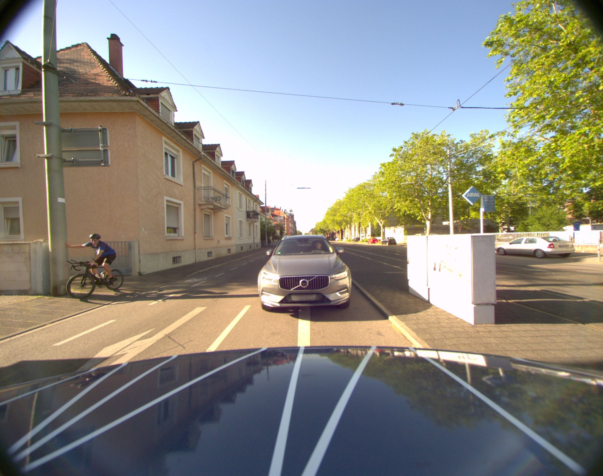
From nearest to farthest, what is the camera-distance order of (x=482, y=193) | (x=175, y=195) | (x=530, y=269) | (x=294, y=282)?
1. (x=294, y=282)
2. (x=530, y=269)
3. (x=175, y=195)
4. (x=482, y=193)

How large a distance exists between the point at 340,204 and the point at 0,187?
233 feet

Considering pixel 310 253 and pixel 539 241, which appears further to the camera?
pixel 539 241

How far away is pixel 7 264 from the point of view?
5.80 meters

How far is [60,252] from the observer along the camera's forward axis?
19.3 ft

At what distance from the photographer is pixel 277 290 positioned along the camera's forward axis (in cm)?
383

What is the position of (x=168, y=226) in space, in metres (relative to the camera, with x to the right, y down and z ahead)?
(-7.39, -0.77, 11.66)

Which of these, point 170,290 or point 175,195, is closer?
point 170,290

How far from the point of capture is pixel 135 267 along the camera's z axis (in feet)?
29.8

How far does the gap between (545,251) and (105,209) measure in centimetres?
2449

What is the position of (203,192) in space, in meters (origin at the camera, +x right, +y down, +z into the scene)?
(-7.44, -3.61, 15.95)

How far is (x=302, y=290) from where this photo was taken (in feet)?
12.2

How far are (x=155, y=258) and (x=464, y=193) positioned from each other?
110ft

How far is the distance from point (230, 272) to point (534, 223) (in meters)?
31.0

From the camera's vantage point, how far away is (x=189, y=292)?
7.18m

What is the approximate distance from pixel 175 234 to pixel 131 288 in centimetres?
543

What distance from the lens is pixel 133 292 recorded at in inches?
282

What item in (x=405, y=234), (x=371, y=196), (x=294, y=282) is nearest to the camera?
(x=294, y=282)

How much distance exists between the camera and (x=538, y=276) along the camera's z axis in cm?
746

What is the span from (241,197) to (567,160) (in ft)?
83.9

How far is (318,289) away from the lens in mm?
3919

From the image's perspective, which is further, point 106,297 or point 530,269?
point 530,269

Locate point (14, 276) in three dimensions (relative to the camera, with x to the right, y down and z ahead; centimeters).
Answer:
(-790, 99, 581)
